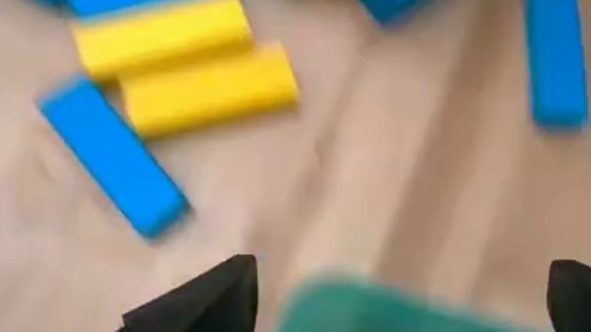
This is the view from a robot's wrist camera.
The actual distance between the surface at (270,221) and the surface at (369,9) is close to 12.0 centimetres.
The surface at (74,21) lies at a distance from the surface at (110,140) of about 7.0 centimetres.
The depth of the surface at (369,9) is 28.2 centimetres.
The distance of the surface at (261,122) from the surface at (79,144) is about 8.1 centimetres.
